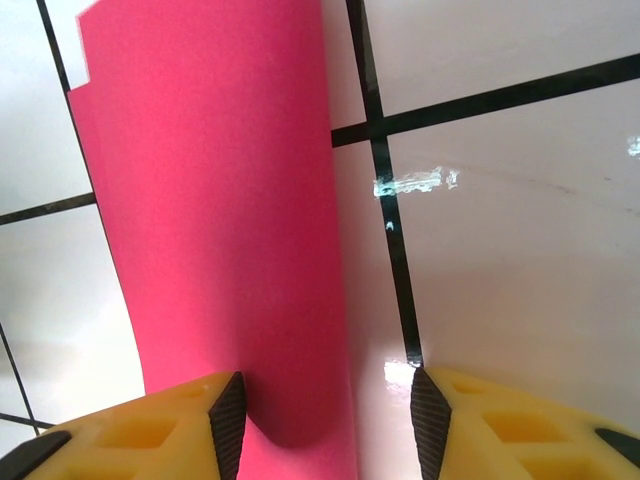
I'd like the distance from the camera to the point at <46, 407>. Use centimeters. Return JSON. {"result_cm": 18.7}
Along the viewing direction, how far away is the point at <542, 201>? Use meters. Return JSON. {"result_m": 0.076}
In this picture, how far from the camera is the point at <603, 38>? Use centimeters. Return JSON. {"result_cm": 6.6}
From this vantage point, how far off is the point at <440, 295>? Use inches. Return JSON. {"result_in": 3.5}
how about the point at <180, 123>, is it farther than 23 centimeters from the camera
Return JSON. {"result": false}
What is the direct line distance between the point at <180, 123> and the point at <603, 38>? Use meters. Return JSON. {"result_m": 0.094}
